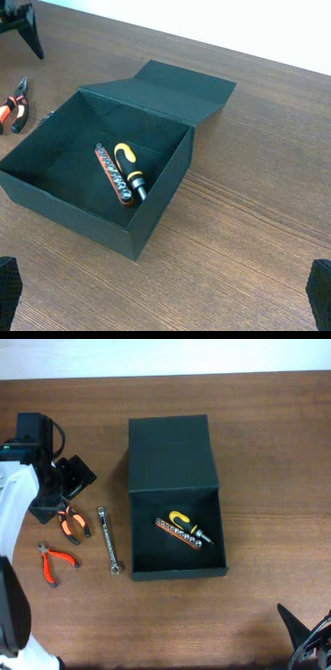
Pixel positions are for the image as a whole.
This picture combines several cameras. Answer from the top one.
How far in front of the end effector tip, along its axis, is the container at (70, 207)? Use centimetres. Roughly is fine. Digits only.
21
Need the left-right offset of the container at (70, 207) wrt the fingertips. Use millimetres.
107 to the left
